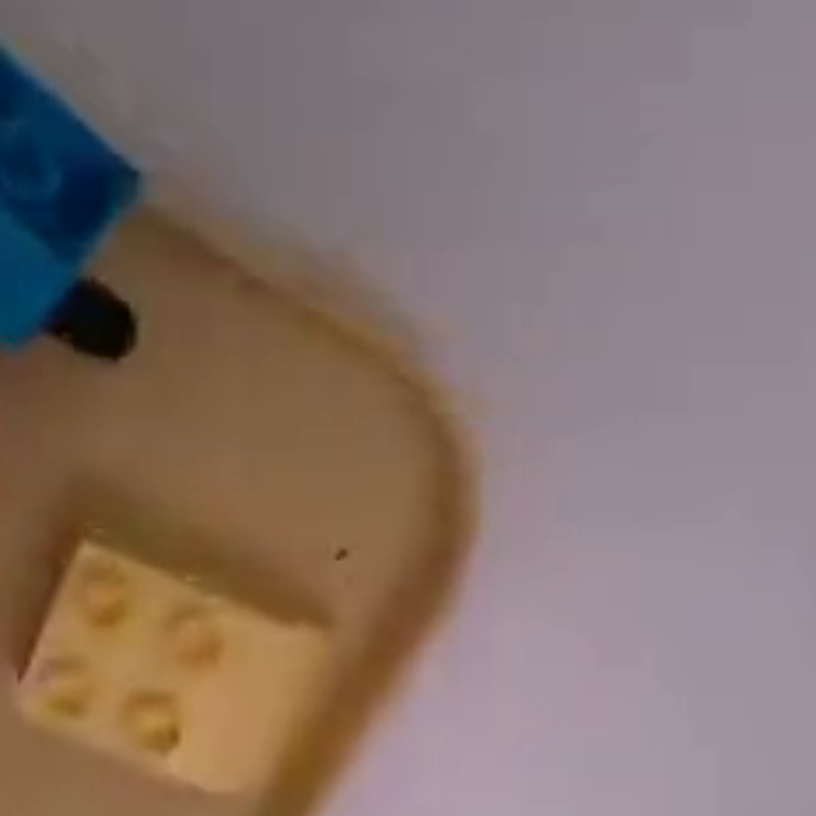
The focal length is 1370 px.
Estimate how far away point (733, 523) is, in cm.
24.3
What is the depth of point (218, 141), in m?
0.226
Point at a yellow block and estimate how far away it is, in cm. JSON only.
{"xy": [159, 670], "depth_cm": 22.5}
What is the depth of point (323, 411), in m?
0.233
